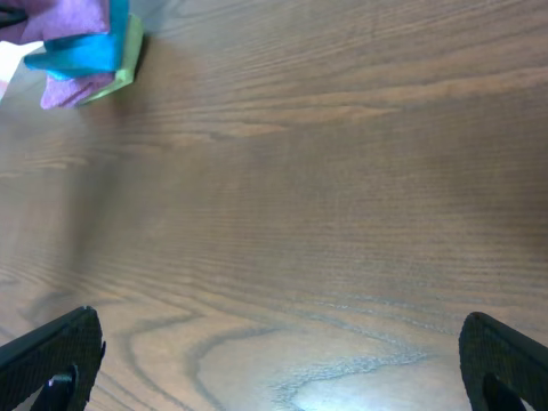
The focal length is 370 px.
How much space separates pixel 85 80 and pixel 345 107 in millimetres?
430

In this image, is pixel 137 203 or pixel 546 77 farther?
pixel 137 203

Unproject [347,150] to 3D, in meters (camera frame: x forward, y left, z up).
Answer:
(0.309, -0.062, 0.046)

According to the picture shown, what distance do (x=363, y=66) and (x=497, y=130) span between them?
0.427 ft

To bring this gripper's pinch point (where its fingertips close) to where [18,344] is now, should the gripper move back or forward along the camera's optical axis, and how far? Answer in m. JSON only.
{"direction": "back", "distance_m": 0.023}

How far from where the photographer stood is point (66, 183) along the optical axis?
55.6cm

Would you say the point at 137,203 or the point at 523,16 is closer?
the point at 523,16

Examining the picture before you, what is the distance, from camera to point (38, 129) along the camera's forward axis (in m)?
0.693

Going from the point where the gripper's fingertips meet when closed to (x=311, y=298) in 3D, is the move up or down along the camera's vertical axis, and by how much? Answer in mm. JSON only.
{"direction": "down", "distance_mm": 36}

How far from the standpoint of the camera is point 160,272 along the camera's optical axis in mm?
381

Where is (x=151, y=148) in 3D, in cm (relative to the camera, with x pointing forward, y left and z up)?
(46.7, 15.4, 7.1)

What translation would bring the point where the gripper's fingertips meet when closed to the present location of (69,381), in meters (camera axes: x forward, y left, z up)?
(-0.011, 0.047, -0.006)

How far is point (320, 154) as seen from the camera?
1.059ft

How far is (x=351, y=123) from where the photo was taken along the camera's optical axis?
0.316 meters

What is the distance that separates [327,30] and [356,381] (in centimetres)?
31.9

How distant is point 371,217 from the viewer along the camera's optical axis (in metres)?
0.277

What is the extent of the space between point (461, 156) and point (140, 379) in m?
0.333

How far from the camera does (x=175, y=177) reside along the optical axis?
0.421 meters

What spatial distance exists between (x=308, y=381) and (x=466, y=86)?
24.4 cm

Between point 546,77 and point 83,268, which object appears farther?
point 83,268

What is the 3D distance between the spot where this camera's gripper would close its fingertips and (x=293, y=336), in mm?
195

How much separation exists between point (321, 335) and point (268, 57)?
0.293 meters

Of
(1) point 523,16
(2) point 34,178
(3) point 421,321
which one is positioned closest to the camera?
(3) point 421,321

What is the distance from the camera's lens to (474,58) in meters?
0.275

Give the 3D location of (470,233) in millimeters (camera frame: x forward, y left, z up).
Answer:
(237, -127, -18)

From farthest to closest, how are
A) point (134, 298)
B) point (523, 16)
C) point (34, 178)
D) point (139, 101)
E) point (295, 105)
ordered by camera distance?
point (34, 178) → point (139, 101) → point (134, 298) → point (295, 105) → point (523, 16)

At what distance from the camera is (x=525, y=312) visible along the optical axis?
0.679 ft
